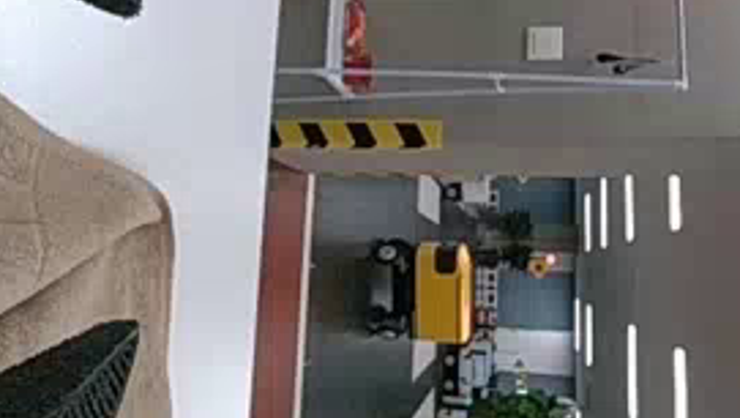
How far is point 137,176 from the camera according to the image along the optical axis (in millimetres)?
388

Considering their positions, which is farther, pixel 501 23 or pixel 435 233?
pixel 435 233

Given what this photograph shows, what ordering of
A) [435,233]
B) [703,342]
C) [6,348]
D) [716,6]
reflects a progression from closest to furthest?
[6,348] → [716,6] → [703,342] → [435,233]

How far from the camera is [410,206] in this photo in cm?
634.2

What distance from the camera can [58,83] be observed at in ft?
1.094

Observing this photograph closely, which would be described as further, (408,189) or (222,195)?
(408,189)

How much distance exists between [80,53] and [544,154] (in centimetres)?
209.4

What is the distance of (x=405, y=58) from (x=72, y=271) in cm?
198.9

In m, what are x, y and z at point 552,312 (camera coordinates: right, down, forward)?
(3.375, 1.898, 11.005)

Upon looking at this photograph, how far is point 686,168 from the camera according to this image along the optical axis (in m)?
2.424

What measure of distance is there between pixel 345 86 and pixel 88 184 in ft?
5.759

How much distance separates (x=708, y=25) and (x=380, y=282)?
10.889 ft

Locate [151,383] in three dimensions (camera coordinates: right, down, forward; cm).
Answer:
(-15.6, 12.5, 43.4)

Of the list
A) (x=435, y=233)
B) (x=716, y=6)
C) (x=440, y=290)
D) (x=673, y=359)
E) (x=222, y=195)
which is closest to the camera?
(x=222, y=195)

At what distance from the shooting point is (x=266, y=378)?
270.9cm

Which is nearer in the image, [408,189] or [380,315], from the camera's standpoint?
[380,315]

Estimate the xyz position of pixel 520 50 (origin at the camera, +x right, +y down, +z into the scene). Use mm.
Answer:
(548, -579, 2114)

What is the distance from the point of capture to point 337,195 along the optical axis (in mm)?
3710

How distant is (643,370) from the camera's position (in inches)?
304.13

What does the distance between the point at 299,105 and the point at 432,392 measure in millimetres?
6615

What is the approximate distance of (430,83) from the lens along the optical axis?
2.162 metres

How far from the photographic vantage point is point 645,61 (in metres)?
1.825

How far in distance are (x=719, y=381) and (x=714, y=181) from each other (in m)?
1.645
